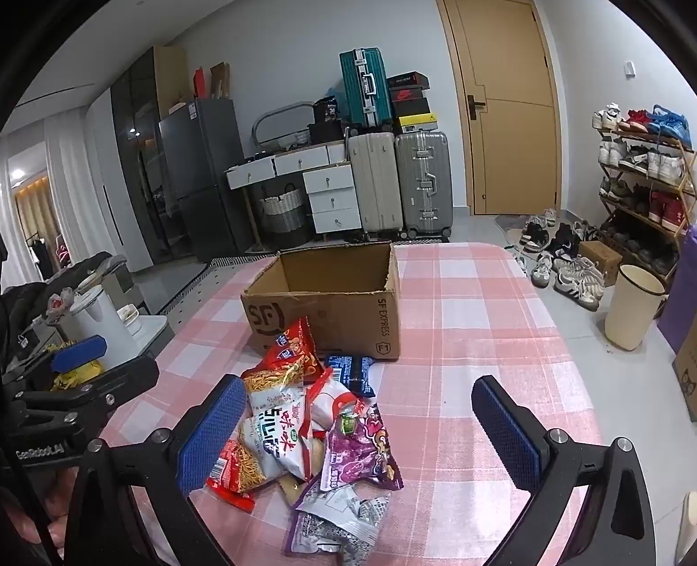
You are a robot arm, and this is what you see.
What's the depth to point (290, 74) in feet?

~7.1ft

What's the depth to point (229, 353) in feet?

~1.5ft

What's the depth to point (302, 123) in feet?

~7.9ft

